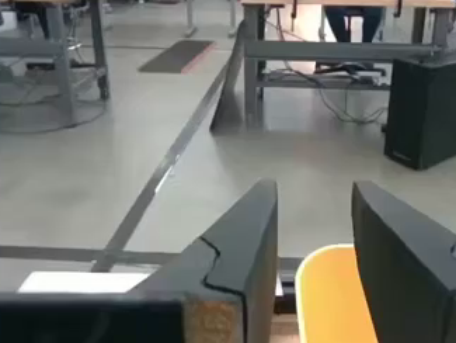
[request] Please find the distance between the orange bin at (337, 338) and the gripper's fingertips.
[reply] Around 239 millimetres to the orange bin at (337, 338).
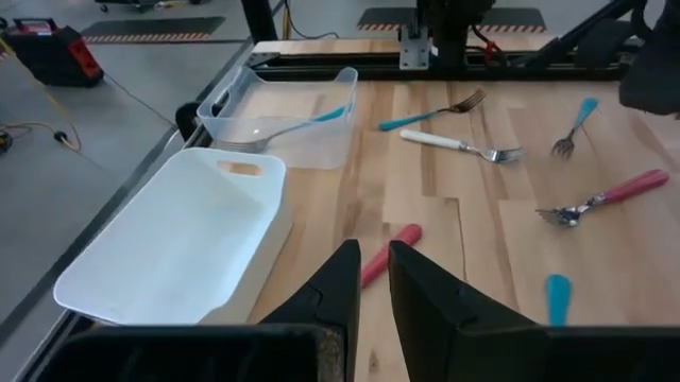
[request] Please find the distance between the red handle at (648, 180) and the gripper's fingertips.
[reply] Around 441 millimetres to the red handle at (648, 180).
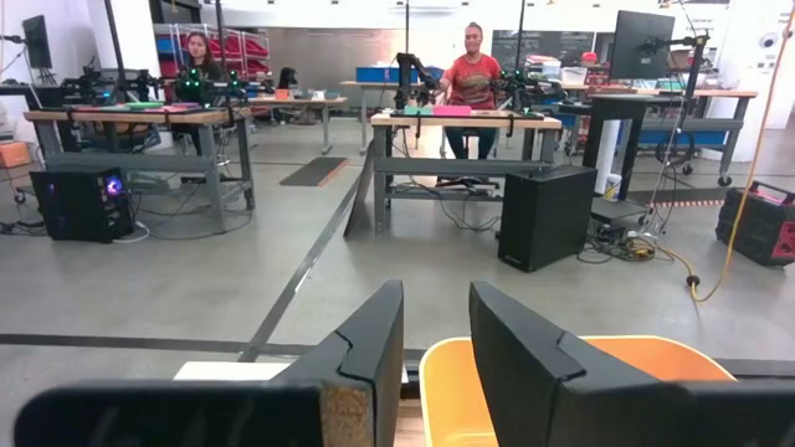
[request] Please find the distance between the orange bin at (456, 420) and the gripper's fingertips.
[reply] Around 239 millimetres to the orange bin at (456, 420).
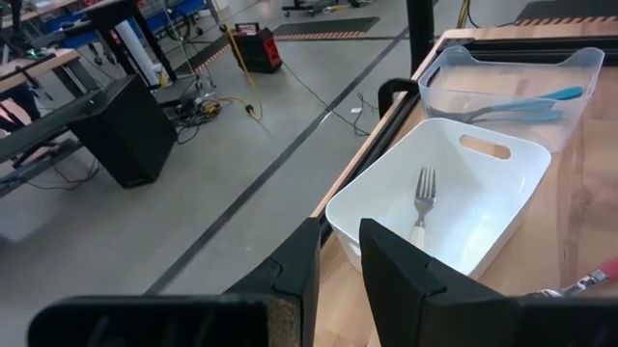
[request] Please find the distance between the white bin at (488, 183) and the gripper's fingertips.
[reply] Around 318 millimetres to the white bin at (488, 183).
